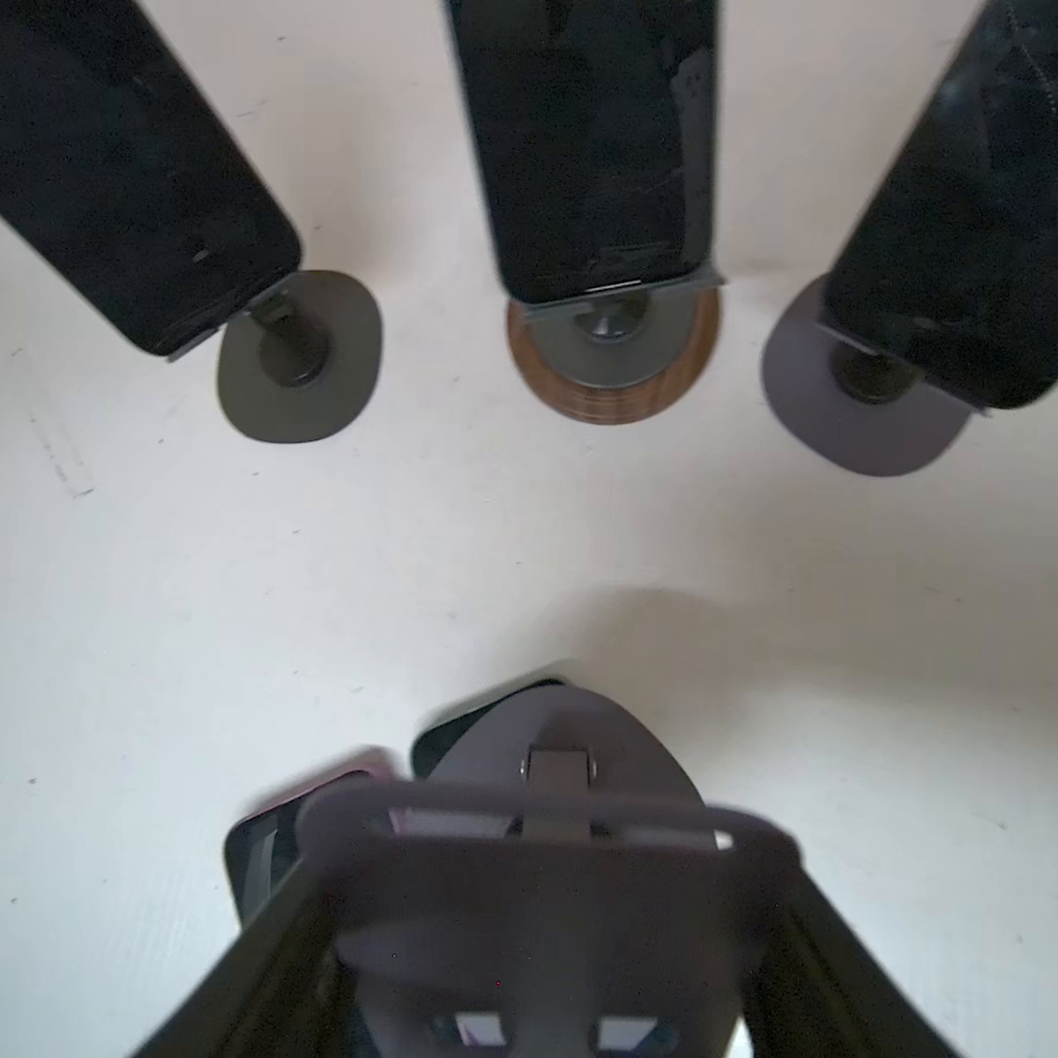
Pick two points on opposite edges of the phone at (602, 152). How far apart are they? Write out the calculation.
Real size: about 6.9 cm
Edges: (476, 152), (712, 152)
Size in pixels = 712 - 476 = 236 px
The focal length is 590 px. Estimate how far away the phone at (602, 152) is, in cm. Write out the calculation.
Depth = focal length * real size / size in pixels = 590 * 6.9 / 236 = 17.2 cm
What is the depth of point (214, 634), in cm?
26.4
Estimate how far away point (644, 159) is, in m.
0.175
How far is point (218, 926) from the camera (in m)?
0.237
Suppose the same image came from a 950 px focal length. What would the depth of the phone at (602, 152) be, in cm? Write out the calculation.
Depth = focal length * real size / size in pixels = 950 * 6.9 / 236 = 27.8 cm
